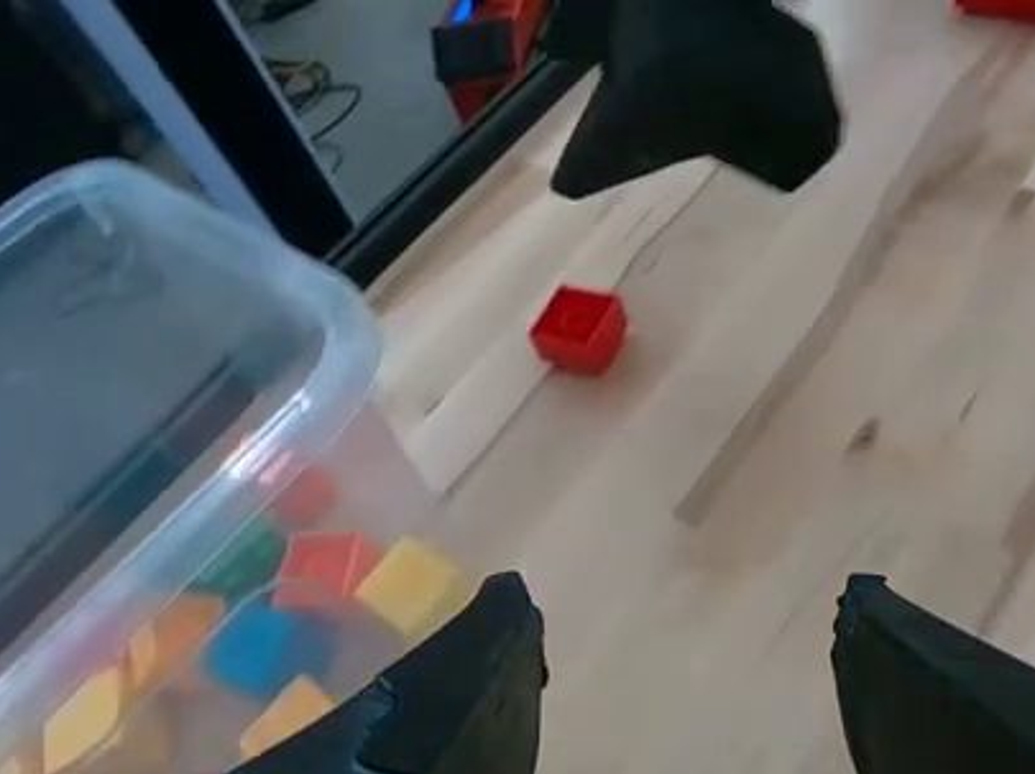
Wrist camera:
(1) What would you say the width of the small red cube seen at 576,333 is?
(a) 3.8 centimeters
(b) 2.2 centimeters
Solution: (a) 3.8 centimeters
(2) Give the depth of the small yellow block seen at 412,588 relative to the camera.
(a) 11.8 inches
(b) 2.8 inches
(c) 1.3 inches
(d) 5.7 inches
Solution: (a) 11.8 inches
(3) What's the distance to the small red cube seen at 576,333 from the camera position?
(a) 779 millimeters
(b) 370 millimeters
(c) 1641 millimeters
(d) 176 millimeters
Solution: (b) 370 millimeters
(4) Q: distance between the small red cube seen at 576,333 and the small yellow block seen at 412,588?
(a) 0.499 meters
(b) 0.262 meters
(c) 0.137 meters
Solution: (c) 0.137 meters
